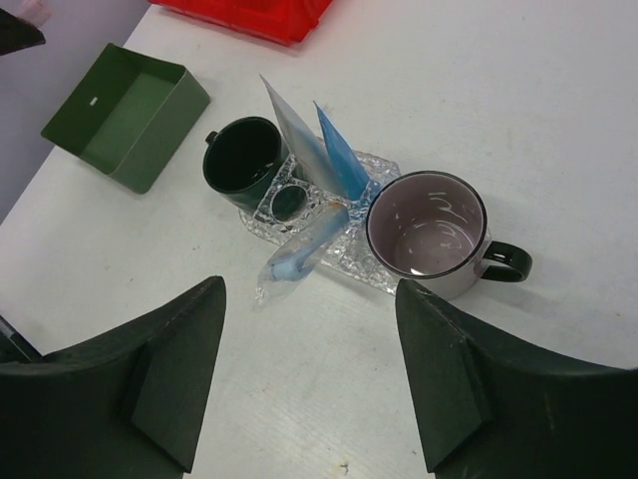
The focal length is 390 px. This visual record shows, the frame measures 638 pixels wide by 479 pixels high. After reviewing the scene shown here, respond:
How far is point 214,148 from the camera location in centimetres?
41.2

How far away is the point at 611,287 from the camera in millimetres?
311

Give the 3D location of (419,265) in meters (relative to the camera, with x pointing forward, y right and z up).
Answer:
(0.367, 0.096, -0.026)

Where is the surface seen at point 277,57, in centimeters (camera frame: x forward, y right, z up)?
(55.7, -5.6, 25.8)

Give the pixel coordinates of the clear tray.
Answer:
[354, 261]

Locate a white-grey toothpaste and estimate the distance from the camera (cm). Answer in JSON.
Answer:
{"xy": [294, 135], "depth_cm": 29.7}

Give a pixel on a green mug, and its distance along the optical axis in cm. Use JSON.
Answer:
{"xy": [240, 161], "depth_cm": 44.5}

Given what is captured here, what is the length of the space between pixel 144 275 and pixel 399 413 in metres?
0.35

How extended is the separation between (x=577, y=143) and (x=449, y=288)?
0.20 metres

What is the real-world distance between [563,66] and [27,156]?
83.8 cm

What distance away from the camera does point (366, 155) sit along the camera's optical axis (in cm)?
34.0

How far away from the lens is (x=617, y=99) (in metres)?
0.36

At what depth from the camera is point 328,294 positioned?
397 mm

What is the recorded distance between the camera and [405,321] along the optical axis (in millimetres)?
136

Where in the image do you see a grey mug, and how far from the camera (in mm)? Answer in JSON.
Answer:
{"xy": [429, 230], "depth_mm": 368}

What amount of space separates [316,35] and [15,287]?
577mm

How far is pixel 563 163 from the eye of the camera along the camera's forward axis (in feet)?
1.18

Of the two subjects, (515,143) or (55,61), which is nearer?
(515,143)

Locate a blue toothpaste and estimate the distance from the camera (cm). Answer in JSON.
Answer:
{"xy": [341, 161], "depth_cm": 29.9}

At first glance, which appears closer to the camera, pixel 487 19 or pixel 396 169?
pixel 396 169

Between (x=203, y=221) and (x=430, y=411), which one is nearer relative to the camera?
(x=430, y=411)

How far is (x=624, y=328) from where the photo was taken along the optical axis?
299 millimetres
